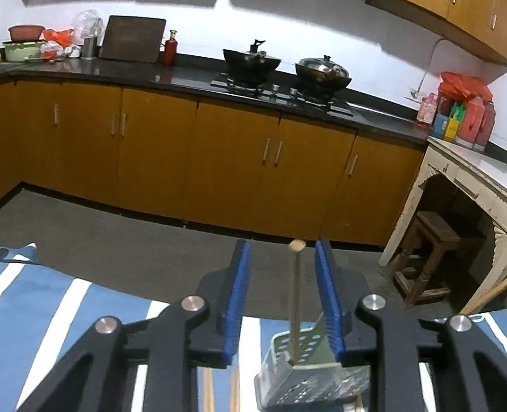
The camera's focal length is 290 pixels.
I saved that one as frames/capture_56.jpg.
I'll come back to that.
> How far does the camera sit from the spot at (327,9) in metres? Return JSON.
{"result_m": 1.47}
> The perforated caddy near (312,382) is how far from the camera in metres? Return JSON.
{"result_m": 0.24}
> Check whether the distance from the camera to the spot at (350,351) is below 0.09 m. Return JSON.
{"result": true}
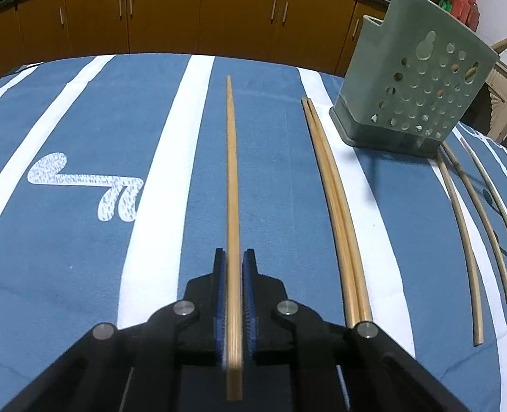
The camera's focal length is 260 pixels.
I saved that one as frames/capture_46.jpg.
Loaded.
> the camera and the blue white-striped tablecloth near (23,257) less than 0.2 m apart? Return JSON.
{"result": true}
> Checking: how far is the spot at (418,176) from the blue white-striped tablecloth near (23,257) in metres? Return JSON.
{"result_m": 0.32}
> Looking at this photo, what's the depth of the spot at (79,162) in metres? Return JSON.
{"result_m": 0.15}
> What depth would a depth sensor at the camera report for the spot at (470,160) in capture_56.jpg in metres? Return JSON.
{"result_m": 1.01}
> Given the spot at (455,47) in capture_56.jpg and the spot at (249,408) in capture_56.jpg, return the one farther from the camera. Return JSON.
{"result": "spot at (455,47) in capture_56.jpg"}
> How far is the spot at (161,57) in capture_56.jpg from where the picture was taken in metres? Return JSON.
{"result_m": 1.60}
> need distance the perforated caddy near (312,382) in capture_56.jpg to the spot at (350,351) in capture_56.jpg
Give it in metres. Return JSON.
{"result_m": 0.22}
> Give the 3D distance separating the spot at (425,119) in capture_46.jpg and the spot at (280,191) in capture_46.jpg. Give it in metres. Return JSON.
{"result_m": 0.16}
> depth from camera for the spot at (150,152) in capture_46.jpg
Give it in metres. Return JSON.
{"result_m": 0.17}
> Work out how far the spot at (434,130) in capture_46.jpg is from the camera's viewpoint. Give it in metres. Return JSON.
{"result_m": 0.21}
